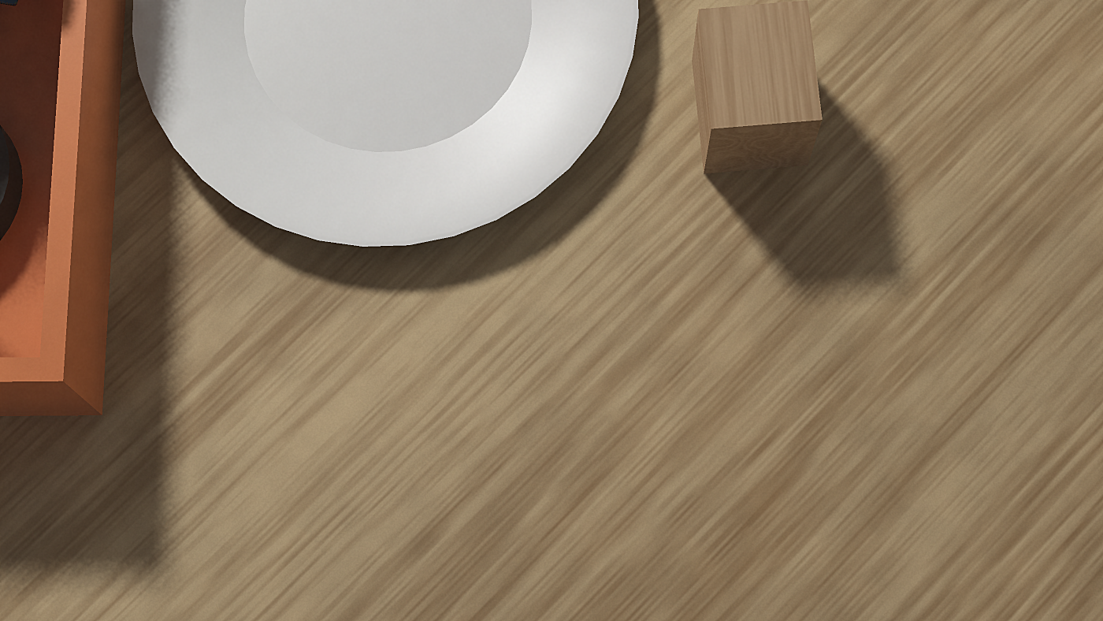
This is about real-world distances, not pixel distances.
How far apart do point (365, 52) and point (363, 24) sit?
0.61 inches

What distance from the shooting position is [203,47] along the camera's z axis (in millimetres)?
1018

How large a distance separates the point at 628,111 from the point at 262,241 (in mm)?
199

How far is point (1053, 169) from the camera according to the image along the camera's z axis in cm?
100.3

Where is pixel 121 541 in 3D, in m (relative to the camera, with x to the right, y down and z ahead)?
(-0.210, 0.113, 0.962)

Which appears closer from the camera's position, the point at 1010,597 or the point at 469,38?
the point at 1010,597

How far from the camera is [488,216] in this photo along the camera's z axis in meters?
0.982

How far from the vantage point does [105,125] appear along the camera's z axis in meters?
0.992

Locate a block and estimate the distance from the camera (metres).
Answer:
(755, 87), 0.948 metres

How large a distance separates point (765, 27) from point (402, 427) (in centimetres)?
26.5

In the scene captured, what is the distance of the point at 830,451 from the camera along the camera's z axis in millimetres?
967

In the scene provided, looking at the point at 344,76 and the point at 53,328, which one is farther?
the point at 344,76

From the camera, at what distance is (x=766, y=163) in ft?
3.275

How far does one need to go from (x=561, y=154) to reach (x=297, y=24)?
0.522 ft

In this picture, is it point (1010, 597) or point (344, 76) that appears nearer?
point (1010, 597)

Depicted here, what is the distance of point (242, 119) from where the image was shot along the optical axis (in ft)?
3.308

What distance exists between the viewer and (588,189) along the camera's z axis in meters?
1.005

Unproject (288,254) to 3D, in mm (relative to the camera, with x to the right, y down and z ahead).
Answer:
(-134, -28, 999)
